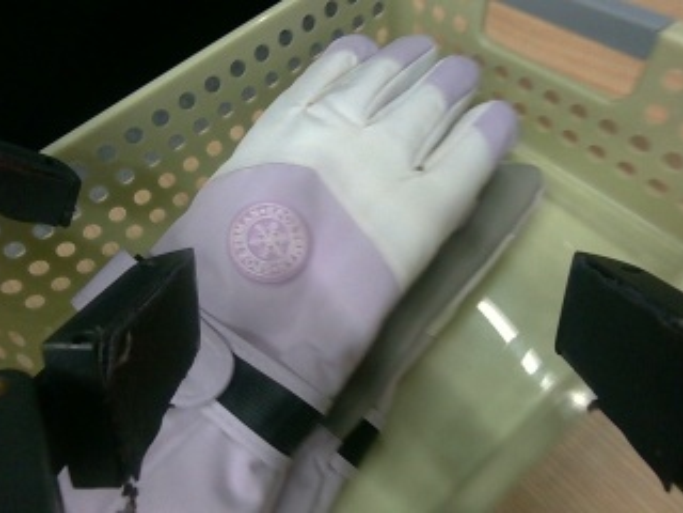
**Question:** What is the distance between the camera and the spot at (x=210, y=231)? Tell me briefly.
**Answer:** About 167 millimetres from the camera.

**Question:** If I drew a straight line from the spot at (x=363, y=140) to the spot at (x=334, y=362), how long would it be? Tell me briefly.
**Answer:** Roughly 86 millimetres.

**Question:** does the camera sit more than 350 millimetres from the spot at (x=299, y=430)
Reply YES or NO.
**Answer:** NO

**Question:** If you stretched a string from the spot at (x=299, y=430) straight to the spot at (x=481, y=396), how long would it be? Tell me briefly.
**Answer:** They're about 85 millimetres apart.

